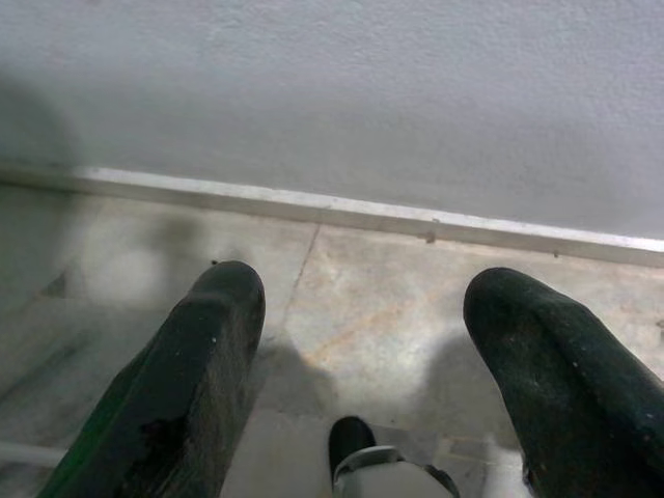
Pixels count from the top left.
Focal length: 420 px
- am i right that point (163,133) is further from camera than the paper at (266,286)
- The camera can't see the paper from here.
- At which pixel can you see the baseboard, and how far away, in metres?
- (342,208), 0.604 m
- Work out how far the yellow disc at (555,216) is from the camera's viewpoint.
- I don't see a yellow disc.
